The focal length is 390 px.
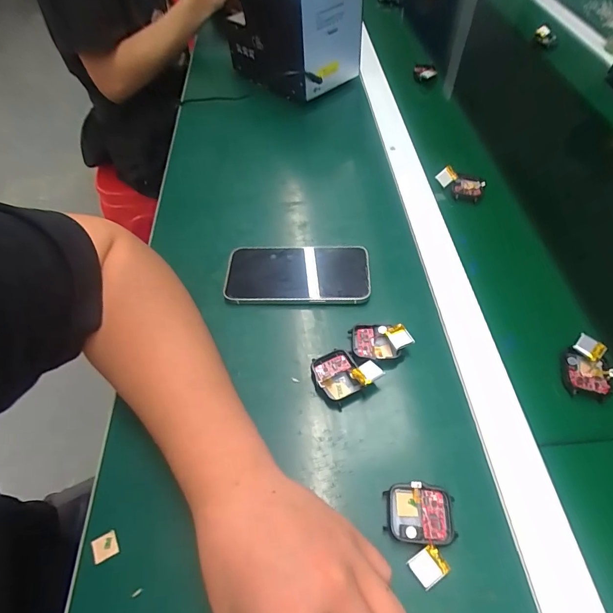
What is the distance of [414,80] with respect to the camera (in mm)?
653

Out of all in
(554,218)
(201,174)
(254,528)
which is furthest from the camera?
(554,218)

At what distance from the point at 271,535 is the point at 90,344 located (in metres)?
0.197

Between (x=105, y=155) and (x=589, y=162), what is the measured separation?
1.442 metres

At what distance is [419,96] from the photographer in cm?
67.4

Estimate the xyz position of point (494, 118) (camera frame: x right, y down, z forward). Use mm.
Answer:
(588, -587, 1225)

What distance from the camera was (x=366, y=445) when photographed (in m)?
0.303

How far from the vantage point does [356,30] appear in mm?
572

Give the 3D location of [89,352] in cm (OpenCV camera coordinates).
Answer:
(-16.9, 3.6, 30.3)

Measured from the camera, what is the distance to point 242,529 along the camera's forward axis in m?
0.209

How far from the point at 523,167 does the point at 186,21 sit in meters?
1.099

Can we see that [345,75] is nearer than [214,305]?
No

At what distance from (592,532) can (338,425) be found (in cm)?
108.1

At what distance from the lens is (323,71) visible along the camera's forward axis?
579mm

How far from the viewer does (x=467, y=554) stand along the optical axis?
0.256m

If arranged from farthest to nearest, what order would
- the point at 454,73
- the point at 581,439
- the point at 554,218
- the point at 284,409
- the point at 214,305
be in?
the point at 554,218 > the point at 454,73 > the point at 581,439 > the point at 214,305 > the point at 284,409

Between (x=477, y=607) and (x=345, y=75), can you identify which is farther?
(x=345, y=75)

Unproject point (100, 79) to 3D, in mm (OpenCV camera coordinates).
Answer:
(-389, -428, 750)

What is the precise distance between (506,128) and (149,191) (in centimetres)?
109.2

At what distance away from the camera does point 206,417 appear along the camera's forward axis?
25.9cm

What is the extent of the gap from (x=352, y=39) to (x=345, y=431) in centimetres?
56.6

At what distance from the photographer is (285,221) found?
1.509ft
